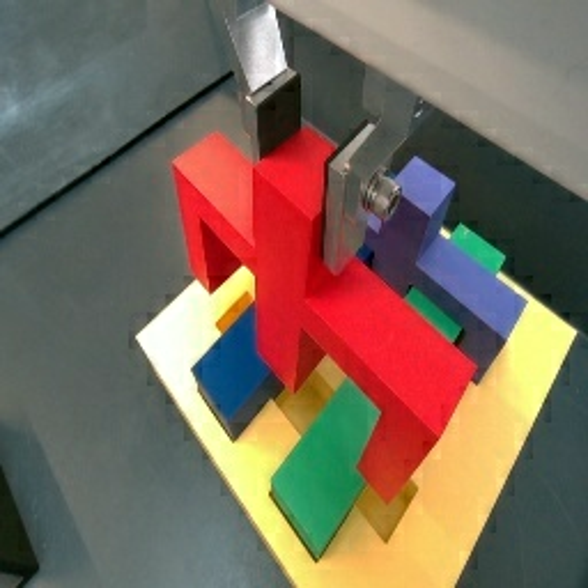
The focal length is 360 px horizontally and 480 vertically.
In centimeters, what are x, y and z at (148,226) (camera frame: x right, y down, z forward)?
(-15.1, -5.5, 38.7)

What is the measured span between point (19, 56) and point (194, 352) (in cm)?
34.8

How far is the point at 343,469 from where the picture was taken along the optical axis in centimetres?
19.4

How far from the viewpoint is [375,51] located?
7.7cm

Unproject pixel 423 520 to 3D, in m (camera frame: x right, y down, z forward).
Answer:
(0.079, 0.099, 0.207)

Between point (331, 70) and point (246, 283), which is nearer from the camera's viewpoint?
point (246, 283)

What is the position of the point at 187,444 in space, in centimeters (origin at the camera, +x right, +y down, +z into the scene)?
(-7.9, 9.0, 28.3)

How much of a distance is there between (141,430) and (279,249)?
0.683 feet

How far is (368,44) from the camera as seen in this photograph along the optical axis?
7.7cm

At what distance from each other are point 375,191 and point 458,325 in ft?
0.490

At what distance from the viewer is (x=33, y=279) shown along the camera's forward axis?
0.359 m

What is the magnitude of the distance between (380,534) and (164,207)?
322 millimetres

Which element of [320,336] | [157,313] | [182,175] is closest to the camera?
[320,336]

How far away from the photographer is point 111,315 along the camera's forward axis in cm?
33.8

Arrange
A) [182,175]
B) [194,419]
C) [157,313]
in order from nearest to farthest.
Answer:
[182,175] → [194,419] → [157,313]

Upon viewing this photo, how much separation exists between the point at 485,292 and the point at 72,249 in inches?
15.14

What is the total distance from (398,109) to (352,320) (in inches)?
2.53

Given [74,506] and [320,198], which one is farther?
[74,506]

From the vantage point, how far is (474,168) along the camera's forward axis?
33.2cm

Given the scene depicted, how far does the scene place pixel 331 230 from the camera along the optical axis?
12.6 cm

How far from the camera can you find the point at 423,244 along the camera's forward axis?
22.8 centimetres

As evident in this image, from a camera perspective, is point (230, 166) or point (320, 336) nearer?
point (320, 336)

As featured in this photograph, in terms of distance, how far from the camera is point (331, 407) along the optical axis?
209 millimetres
